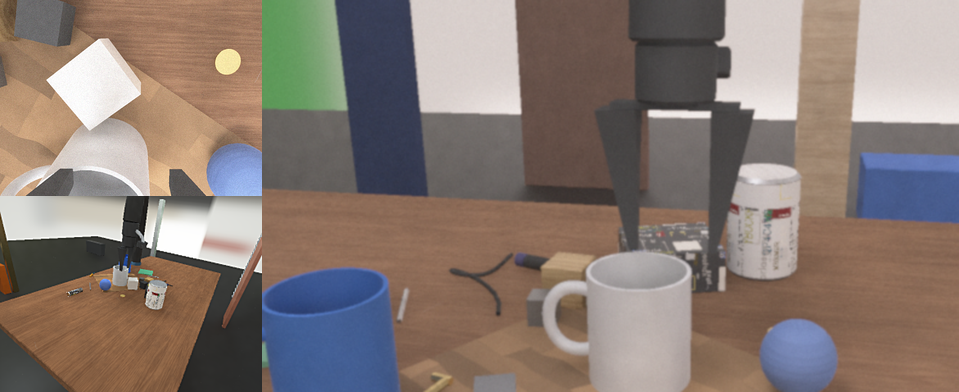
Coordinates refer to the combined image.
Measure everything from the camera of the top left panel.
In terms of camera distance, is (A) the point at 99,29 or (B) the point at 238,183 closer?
(B) the point at 238,183

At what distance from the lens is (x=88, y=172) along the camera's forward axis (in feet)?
0.799

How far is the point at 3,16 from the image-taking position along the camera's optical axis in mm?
191

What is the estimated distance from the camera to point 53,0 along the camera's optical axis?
0.177 metres

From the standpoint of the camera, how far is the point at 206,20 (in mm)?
209

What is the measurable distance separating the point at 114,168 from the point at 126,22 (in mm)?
126

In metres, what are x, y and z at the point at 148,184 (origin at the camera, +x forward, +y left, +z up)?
(0.176, -0.013, -0.064)

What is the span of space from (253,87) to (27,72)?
20.8cm

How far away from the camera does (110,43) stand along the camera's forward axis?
20.9 cm

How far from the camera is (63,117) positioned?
0.770 ft

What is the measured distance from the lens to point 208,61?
0.713 feet

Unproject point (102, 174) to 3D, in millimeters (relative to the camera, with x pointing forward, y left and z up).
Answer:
(243, 28, -77)

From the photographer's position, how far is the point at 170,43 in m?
0.215

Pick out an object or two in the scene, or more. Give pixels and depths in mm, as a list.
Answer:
- mug (97, 188): 248 mm
- coin (227, 61): 215 mm
- block (96, 83): 176 mm
- ball (240, 175): 186 mm

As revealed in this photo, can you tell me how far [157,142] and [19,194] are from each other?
6.16 inches

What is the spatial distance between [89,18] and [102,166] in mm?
130
